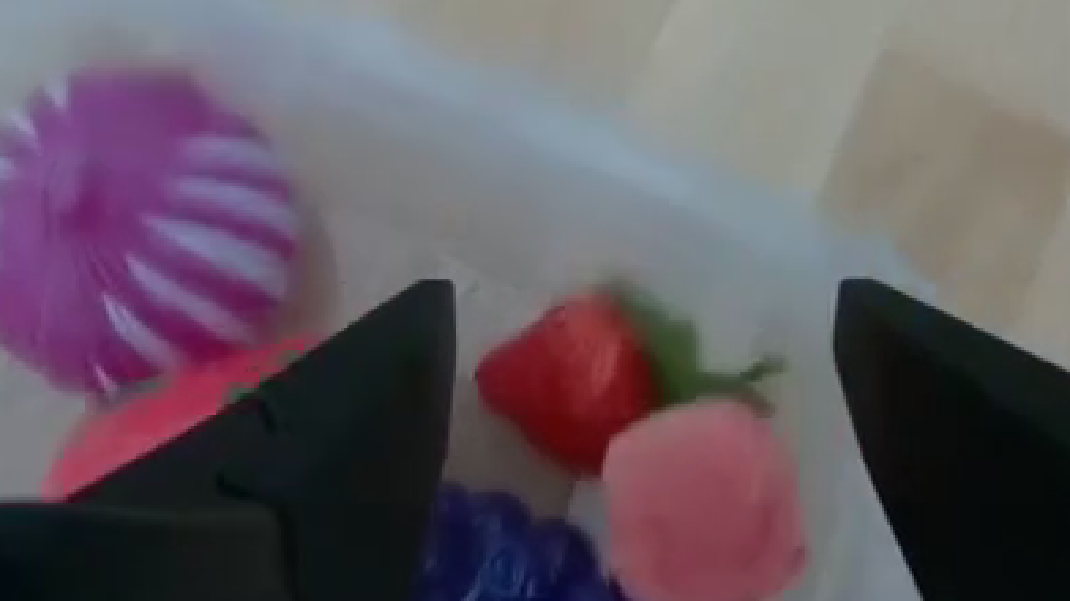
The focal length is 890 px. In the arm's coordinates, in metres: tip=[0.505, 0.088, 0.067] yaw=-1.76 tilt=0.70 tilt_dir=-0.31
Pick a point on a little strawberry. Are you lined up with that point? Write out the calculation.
Little strawberry: at (577, 375)
Where the gripper would land if lowered straight down: (612, 367)
Offset right in the image ≈ -0.005 m
Offset up in the image ≈ -0.001 m
Image right, in the arm's axes = (cos(yaw), sin(yaw)) = (cos(-1.76), sin(-1.76)) = (-0.188, -0.982)
Image up, in the arm's axes = (-sin(yaw), cos(yaw)) = (0.982, -0.188)
Move = offset right × image right + offset up × image up = -0.005 × (-0.188, -0.982) + (-0.001) × (0.982, -0.188) = (0.000, 0.005) m
Goal = tip + move = (0.505, 0.088) + (0.000, 0.005) = (0.505, 0.093) m
Length of the move = √(0.000² + 0.005²) = 0.005 m
Lined up (within 0.02 m)? 0.005 < 0.02, so yes
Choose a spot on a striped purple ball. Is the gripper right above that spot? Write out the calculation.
Striped purple ball: at (132, 228)
Where the gripper would land if lowered straight down: (612, 367)
Offset right in the image ≈ -0.074 m
Offset up in the image ≈ 0.018 m
Image right, in the arm's axes = (cos(yaw), sin(yaw)) = (cos(-1.76), sin(-1.76)) = (-0.188, -0.982)
Image up, in the arm's axes = (-sin(yaw), cos(yaw)) = (0.982, -0.188)
Move = offset right × image right + offset up × image up = -0.074 × (-0.188, -0.982) + 0.018 × (0.982, -0.188) = (0.032, 0.069) m
Goal = tip + move = (0.505, 0.088) + (0.032, 0.069) = (0.537, 0.157) m
Length of the move = √(0.032² + 0.069²) = 0.076 m
Lined up (within 0.02 m)? 0.076 ≥ 0.02, so no
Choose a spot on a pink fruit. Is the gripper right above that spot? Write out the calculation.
Pink fruit: at (700, 509)
Where the gripper would land if lowered straight down: (612, 367)
Offset right in the image ≈ 0.011 m
Offset up in the image ≈ -0.021 m
Image right, in the arm's axes = (cos(yaw), sin(yaw)) = (cos(-1.76), sin(-1.76)) = (-0.188, -0.982)
Image up, in the arm's axes = (-sin(yaw), cos(yaw)) = (0.982, -0.188)
Move = offset right × image right + offset up × image up = 0.011 × (-0.188, -0.982) + (-0.021) × (0.982, -0.188) = (-0.023, -0.007) m
Goal = tip + move = (0.505, 0.088) + (-0.023, -0.007) = (0.482, 0.081) m
Length of the move = √((-0.023)² + (-0.007)²) = 0.024 m
Lined up (within 0.02 m)? 0.024 ≥ 0.02, so no
